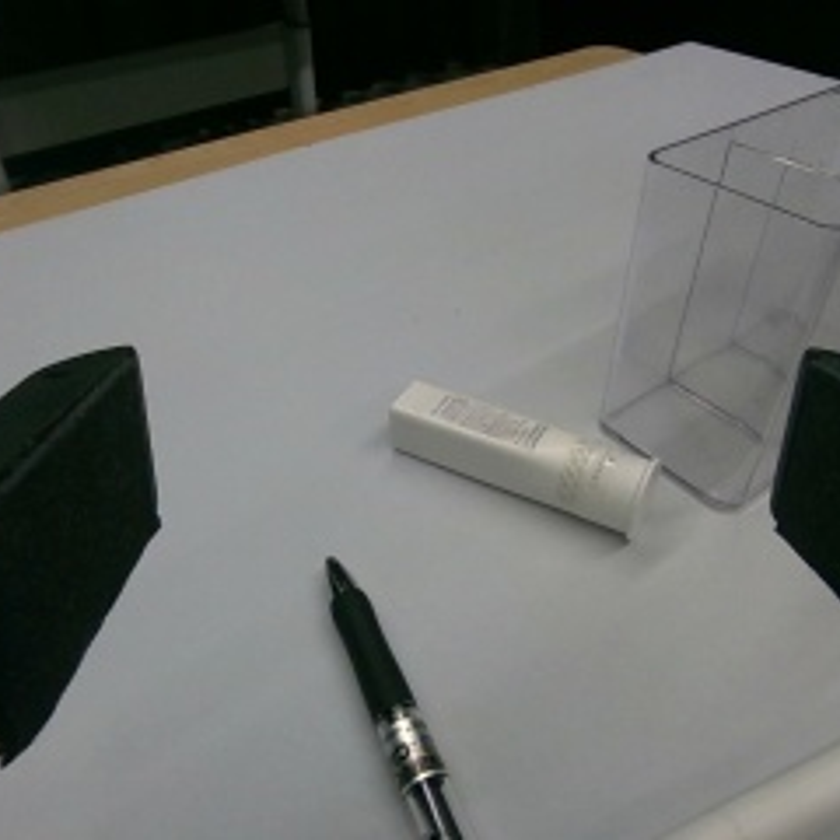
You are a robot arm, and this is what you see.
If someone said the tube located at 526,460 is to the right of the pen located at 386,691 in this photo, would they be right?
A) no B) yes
B
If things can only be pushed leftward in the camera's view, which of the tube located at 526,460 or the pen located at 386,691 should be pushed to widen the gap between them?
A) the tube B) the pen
B
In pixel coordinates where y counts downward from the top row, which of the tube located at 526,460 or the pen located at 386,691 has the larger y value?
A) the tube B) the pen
B
